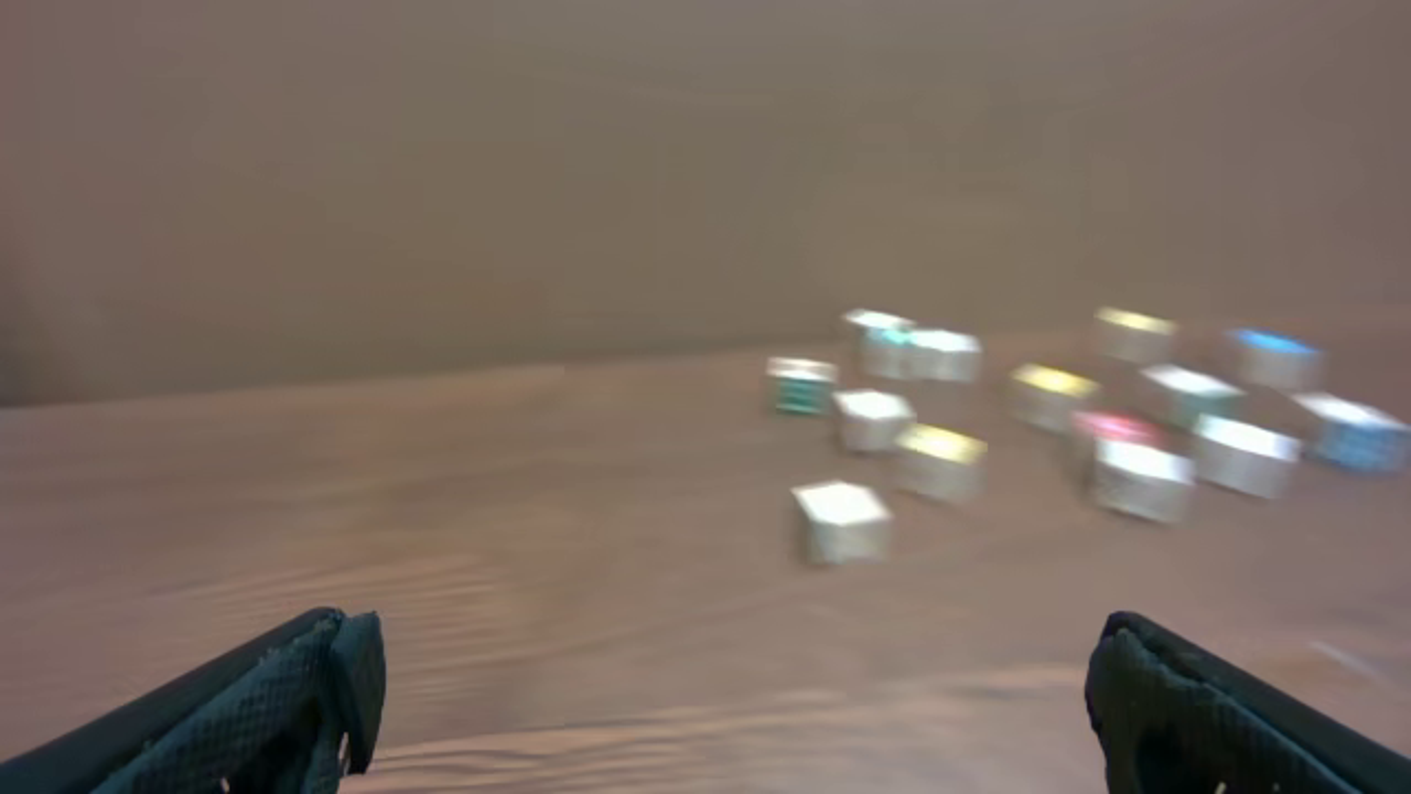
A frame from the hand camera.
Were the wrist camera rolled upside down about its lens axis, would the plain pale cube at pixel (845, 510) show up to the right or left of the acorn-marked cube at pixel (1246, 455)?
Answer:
Right.
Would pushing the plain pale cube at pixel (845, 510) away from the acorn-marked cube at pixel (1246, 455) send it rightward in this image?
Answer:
No.
